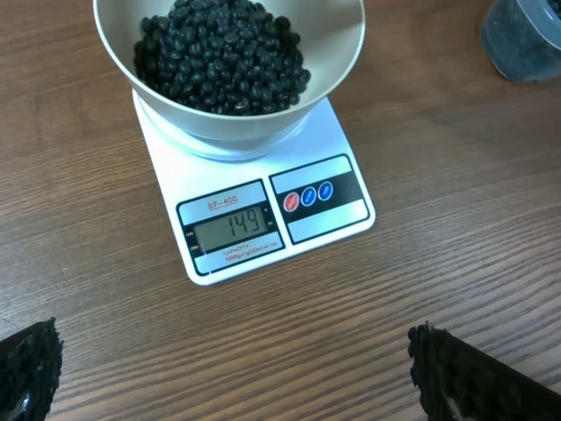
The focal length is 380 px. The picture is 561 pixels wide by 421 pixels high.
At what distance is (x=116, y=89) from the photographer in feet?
1.018

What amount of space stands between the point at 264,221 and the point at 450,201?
0.553 feet

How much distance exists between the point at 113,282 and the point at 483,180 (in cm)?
32.2

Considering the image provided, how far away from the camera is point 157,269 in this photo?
27.5cm

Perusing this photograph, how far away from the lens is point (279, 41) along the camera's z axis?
291mm

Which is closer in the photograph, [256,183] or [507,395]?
[507,395]

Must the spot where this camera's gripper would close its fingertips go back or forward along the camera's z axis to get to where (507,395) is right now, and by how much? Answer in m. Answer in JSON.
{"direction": "back", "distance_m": 0.025}

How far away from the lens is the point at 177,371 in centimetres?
25.8

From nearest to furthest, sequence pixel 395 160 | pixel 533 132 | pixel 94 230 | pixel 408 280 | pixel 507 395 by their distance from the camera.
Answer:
pixel 507 395
pixel 94 230
pixel 408 280
pixel 395 160
pixel 533 132

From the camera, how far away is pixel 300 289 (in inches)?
11.51

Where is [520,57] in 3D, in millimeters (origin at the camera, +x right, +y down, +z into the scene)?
(216, -138, 361)

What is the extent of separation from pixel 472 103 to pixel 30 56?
0.403m

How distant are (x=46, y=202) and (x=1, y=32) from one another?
16.5 centimetres

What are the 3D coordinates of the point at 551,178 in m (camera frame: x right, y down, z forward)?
(0.246, -0.029, 0.368)

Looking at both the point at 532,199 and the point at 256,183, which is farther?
the point at 532,199

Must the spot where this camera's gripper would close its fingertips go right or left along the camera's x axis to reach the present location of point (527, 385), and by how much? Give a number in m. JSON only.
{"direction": "right", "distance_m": 0.053}

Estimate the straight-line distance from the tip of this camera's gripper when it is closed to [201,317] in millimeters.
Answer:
189

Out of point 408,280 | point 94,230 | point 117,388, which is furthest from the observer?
point 408,280

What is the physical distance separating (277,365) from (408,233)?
150 mm

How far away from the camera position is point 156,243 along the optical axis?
0.280 m

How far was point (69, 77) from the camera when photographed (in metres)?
0.305

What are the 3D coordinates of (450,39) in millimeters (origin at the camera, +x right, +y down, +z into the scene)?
(170, -172, 396)

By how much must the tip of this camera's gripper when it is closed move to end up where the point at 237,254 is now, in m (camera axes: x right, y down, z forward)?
(-0.021, -0.002, 0.179)

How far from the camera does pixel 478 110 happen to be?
37.6cm

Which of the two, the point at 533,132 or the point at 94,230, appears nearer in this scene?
the point at 94,230

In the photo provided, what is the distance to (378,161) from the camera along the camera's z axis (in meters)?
0.338

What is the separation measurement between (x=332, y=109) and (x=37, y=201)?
24.4cm
